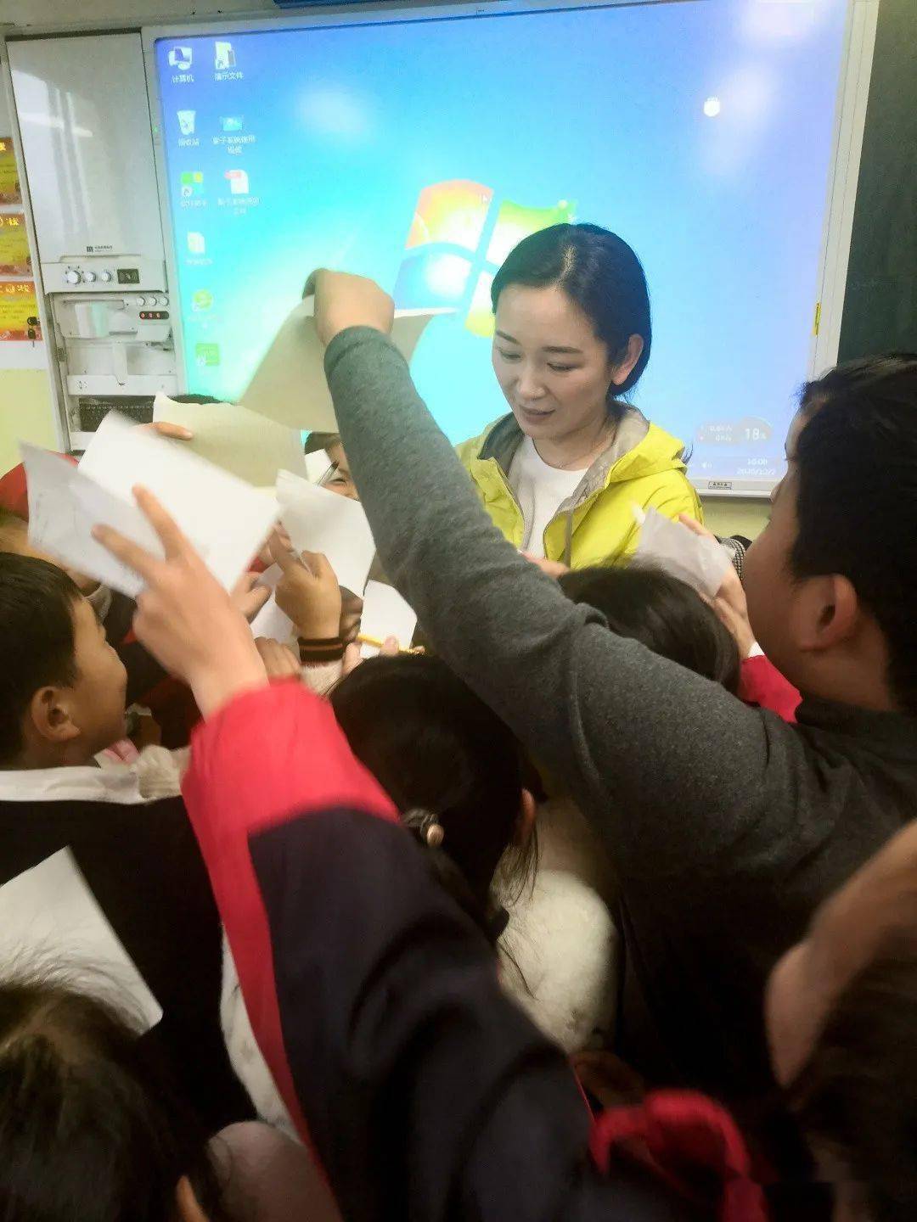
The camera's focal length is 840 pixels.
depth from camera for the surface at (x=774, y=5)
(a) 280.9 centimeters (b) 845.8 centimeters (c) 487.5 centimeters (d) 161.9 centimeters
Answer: d
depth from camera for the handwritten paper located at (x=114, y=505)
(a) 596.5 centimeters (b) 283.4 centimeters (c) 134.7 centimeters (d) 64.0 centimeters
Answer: d
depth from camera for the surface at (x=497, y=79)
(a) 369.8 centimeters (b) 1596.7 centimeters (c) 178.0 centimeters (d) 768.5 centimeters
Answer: c
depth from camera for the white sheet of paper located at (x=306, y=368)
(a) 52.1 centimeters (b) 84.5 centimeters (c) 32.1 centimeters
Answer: b
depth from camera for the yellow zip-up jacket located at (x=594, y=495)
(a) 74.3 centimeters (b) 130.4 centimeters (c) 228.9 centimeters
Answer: b
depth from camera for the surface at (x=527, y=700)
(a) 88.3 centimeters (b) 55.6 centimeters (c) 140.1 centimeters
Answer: b
